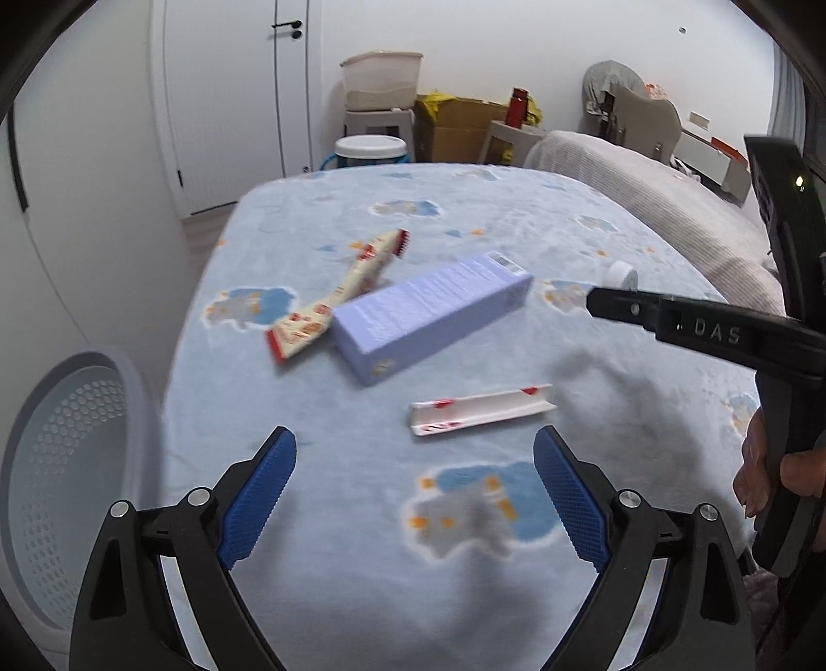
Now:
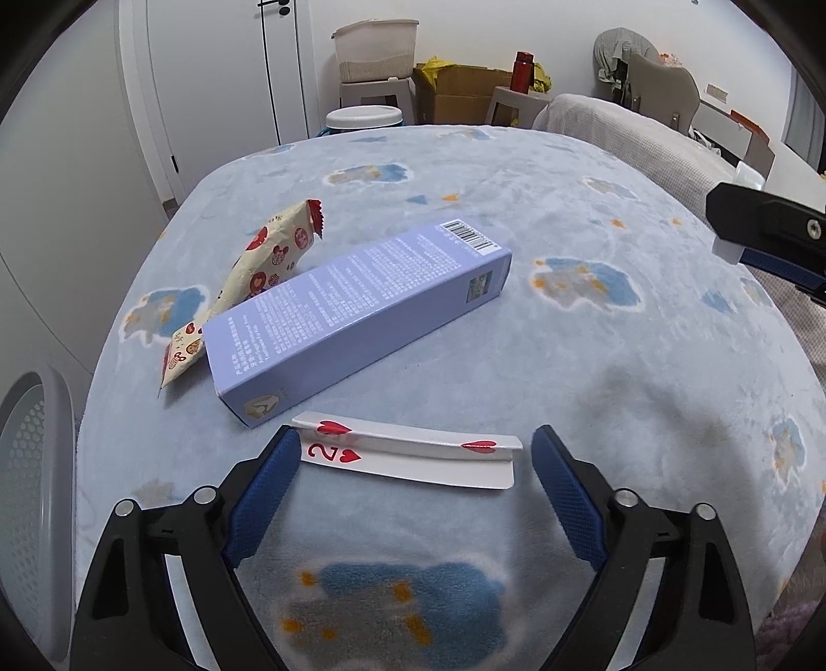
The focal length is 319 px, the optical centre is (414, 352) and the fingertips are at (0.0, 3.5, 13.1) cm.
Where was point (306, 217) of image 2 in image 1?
[395, 242]
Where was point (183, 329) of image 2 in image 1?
[286, 317]
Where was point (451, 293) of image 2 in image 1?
[499, 300]
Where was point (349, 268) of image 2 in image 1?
[435, 280]
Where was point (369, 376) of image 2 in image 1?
[448, 352]
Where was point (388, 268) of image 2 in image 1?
[461, 281]
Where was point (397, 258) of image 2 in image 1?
[464, 275]
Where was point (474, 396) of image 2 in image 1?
[517, 365]
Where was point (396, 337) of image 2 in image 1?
[466, 328]
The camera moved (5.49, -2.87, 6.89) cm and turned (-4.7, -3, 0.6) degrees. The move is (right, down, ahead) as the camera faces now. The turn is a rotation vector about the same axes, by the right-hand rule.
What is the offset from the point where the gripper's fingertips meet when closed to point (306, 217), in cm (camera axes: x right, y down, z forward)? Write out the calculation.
Match in image 1: (395, 242)
Lens distortion: too large to triangulate
Estimated depth ≈ 15.6 cm
Right of the camera ≈ -5.9 cm
Down from the camera ≈ -7.4 cm
From the fingertips = (right, down, depth) − fingertips = (-5.9, -7.4, 15.6) − (0.0, 3.5, 13.1) = (-5.9, -10.9, 2.5) cm
Would the fingertips close on that exact spot? no
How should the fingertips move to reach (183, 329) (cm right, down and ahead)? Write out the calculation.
Match in image 1: (286, 317)
Lens distortion: too large to triangulate
Estimated depth ≈ 15.0 cm
Right of the camera ≈ -13.6 cm
Down from the camera ≈ -1.4 cm
From the fingertips = (right, down, depth) − fingertips = (-13.6, -1.4, 15.0) − (0.0, 3.5, 13.1) = (-13.6, -4.9, 1.9) cm
Would the fingertips close on that exact spot? no
